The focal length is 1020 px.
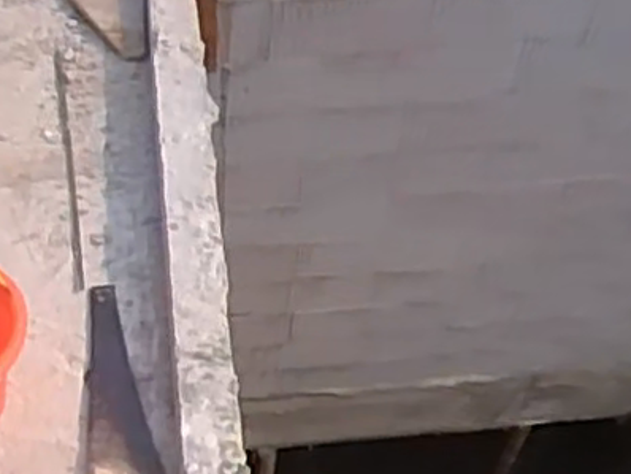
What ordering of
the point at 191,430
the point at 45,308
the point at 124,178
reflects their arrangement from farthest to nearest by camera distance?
the point at 124,178, the point at 45,308, the point at 191,430

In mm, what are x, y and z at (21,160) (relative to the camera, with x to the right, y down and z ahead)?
(-537, -139, 1839)

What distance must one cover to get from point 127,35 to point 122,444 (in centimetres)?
89.3

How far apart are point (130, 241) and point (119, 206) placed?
79 mm

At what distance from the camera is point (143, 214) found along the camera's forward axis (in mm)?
1766

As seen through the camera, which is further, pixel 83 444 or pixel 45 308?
pixel 45 308

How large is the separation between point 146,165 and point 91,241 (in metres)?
0.18

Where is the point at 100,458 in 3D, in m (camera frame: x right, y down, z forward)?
(-0.315, 0.326, 1.458)

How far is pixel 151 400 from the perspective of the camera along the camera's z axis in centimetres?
155.1

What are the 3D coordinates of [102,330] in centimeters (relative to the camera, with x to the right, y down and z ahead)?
(-34.2, 15.0, 160.8)

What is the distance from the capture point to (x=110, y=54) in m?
2.01

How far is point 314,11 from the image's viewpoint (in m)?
2.62

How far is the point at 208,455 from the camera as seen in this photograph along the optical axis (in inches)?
54.93

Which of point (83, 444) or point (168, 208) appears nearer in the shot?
point (83, 444)

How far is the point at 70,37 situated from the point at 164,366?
800 millimetres

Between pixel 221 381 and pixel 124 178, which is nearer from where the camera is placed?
pixel 221 381

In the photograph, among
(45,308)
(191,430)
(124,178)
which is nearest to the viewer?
(191,430)

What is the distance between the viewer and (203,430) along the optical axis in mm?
1420

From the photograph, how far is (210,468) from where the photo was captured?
1.38 m

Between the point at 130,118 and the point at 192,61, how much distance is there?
0.16 meters

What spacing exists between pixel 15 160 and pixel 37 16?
39.2cm

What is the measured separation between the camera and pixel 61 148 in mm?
1855

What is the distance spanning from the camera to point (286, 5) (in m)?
2.60
